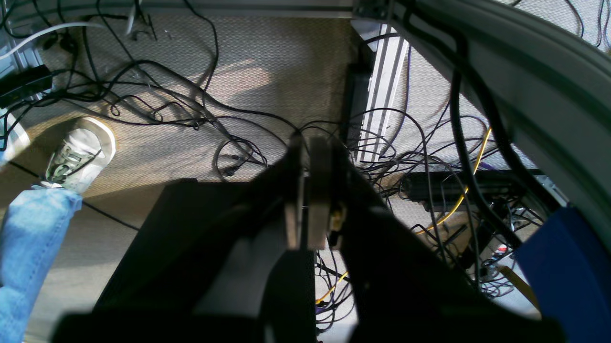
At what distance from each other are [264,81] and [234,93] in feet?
0.27

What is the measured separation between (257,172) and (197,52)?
351 mm

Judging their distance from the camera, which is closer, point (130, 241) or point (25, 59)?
point (25, 59)

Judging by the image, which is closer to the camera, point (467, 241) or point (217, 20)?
point (217, 20)

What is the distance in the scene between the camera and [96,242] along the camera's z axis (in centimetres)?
97.5

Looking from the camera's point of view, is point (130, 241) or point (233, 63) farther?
point (130, 241)

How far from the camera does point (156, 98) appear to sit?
63.7 centimetres

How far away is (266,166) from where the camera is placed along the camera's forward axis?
0.76 metres

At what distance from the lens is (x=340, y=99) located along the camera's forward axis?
0.64m

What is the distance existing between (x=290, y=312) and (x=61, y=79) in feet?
2.43

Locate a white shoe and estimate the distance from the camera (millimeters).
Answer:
(79, 152), 647 millimeters

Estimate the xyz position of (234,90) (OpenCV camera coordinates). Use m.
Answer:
(-0.185, -0.204, 0.630)

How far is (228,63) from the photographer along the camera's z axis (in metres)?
0.59

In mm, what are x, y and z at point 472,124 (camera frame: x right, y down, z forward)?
(445, -139, 711)

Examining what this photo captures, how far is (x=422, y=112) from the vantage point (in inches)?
26.74

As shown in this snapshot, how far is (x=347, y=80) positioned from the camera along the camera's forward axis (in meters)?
0.59

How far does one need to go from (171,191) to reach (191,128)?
20.5cm

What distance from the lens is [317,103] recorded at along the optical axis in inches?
25.54
